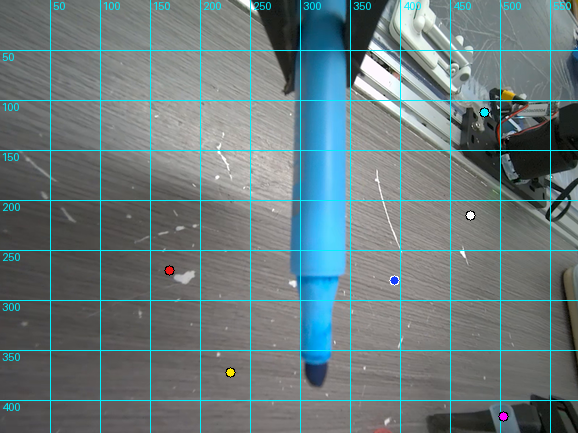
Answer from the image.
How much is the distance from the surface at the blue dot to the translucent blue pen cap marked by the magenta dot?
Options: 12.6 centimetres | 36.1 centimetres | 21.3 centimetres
12.6 centimetres
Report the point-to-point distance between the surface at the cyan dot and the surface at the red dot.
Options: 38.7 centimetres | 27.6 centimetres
38.7 centimetres
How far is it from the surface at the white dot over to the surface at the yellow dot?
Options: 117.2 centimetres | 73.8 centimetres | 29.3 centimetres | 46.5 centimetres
29.3 centimetres
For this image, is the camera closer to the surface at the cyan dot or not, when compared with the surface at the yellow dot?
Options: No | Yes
No
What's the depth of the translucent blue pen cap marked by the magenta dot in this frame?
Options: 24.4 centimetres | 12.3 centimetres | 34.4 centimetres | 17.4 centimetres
17.4 centimetres
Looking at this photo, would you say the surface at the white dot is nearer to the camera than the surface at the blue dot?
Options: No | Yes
No
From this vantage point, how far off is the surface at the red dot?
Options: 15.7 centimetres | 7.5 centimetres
15.7 centimetres
